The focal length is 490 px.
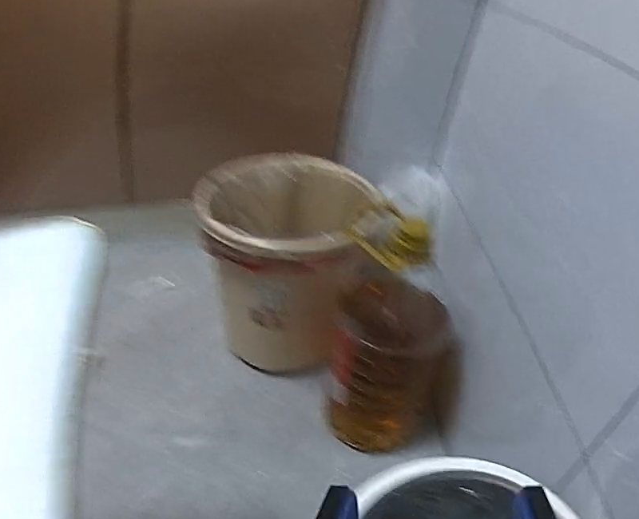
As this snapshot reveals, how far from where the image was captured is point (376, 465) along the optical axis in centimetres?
67.9

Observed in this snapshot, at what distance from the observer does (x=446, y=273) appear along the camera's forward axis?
29.78 inches

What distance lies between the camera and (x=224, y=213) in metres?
0.751

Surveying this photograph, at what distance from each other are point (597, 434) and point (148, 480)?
592 millimetres

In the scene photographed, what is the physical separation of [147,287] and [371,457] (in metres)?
0.568

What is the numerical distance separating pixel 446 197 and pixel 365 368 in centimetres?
32.8

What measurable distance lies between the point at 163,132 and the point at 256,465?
0.668 m

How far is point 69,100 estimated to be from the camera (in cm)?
88.1

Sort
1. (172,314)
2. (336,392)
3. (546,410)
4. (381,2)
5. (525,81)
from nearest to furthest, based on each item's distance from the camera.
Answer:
(546,410) → (525,81) → (336,392) → (381,2) → (172,314)

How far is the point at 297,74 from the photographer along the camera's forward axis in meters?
0.911

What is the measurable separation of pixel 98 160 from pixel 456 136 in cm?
72.2

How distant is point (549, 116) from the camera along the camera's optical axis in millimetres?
473

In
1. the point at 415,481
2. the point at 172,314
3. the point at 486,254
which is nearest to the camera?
the point at 415,481

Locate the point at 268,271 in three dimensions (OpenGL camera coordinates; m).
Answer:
(-0.068, -0.015, -0.657)

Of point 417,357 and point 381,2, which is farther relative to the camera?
point 381,2

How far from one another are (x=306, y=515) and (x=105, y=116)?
0.833 metres

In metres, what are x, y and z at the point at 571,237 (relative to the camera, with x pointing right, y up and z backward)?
(0.234, 0.029, -0.423)

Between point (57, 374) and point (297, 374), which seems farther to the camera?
point (297, 374)

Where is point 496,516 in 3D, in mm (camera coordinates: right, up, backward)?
(165, -246, -403)

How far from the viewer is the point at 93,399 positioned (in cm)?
73.9

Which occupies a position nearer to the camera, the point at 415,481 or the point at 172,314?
the point at 415,481

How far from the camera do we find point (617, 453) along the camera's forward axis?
0.320 metres

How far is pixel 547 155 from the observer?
47.5cm
